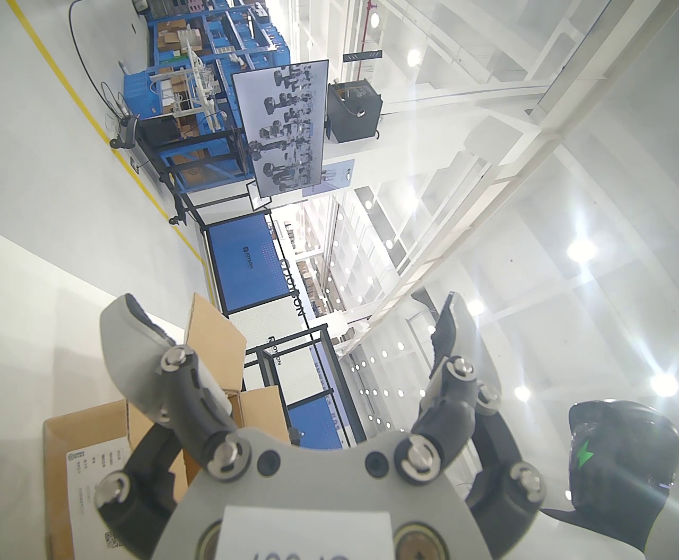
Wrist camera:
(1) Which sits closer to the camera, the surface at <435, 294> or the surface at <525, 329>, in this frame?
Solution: The surface at <525, 329>
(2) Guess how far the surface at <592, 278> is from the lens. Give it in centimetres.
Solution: Around 319 cm
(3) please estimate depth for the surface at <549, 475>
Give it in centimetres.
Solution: Around 371 cm
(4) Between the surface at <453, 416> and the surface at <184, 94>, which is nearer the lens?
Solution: The surface at <453, 416>
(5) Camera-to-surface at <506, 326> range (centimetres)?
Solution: Around 435 cm
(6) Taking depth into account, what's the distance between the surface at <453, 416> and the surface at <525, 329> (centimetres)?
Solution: Around 524 cm
